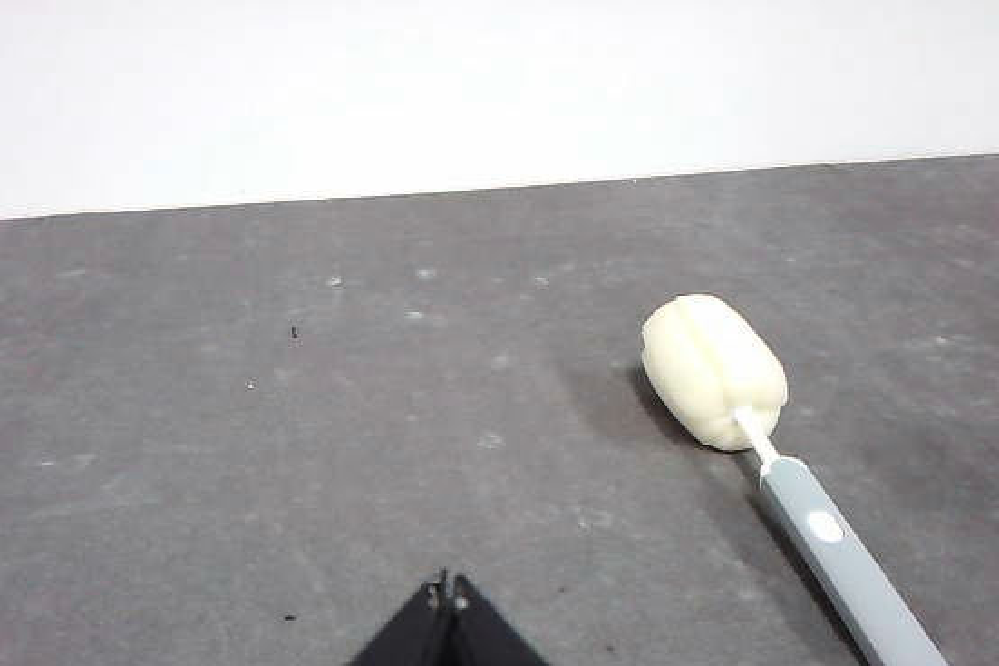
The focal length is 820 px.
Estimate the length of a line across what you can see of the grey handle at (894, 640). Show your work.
Physical size ≈ 2.0 cm
Endpoints: (869, 658), (918, 624)
Size in the image = √((918 - 869)² + (658 - 624)²) = 60 px
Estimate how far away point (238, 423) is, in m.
0.413
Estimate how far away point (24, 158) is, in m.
0.663
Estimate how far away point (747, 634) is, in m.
0.287
